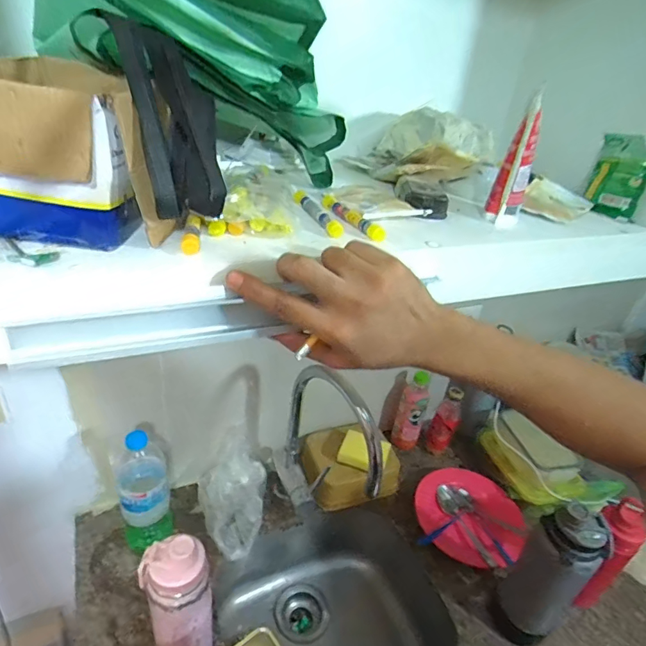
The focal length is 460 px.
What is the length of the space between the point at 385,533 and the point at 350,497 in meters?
0.137

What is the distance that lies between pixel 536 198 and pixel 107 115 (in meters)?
0.560

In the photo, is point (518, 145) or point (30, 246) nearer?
point (30, 246)

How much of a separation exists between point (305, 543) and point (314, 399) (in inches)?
12.41

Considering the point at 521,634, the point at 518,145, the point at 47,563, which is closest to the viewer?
the point at 518,145

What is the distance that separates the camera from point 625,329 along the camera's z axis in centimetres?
121.8

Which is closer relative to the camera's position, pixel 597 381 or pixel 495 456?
pixel 597 381

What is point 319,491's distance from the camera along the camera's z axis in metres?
0.904

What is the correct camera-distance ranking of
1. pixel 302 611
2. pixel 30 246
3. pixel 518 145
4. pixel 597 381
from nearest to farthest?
pixel 30 246 → pixel 597 381 → pixel 518 145 → pixel 302 611

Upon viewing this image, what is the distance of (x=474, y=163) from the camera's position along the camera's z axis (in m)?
0.593

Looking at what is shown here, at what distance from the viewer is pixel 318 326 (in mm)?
345

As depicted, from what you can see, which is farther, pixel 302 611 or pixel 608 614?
pixel 302 611

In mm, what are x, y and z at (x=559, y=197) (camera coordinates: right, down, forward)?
(324, -172, 625)

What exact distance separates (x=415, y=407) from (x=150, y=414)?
0.539 meters

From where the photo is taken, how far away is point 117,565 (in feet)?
2.545

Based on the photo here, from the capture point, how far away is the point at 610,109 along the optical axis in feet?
2.203

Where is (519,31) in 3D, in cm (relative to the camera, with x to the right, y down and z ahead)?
(31.3, -46.4, 72.8)

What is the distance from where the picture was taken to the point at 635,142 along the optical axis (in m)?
0.594

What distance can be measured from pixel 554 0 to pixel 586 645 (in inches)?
39.69

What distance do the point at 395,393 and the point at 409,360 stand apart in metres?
0.623

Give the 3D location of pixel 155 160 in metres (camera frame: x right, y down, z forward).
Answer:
(-0.113, -0.110, 0.309)

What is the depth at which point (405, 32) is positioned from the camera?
0.645 m

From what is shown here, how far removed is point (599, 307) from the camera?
1.160 m
